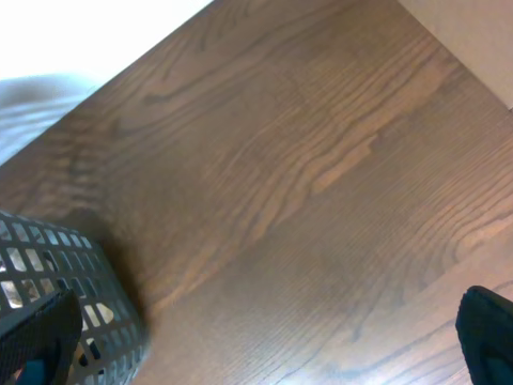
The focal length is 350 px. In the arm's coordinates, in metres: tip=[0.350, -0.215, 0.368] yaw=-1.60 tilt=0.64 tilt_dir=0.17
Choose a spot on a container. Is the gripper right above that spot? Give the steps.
Container: pixel (6, 272)
Spot straight below the gripper: (315, 273)
Gap right in the image ~ -0.260 m
Gap up in the image ~ 0.003 m
Image right, in the arm's axes = (cos(yaw), sin(yaw)) = (cos(-1.60), sin(-1.60)) = (-0.029, -1.000)
Image up, in the arm's axes = (-sin(yaw), cos(yaw)) = (1.000, -0.029)
Move = gap right * image right + gap up * image up = -0.260 * (-0.029, -1.000) + 0.003 * (1.000, -0.029) = (0.011, 0.260) m
New position = tip + move = (0.350, -0.215) + (0.011, 0.260) = (0.361, 0.045) m
Length of the move = sqrt(0.011**2 + 0.260**2) = 0.260 m
Lined up (within 0.02 m)? 0.260 >= 0.02, so no
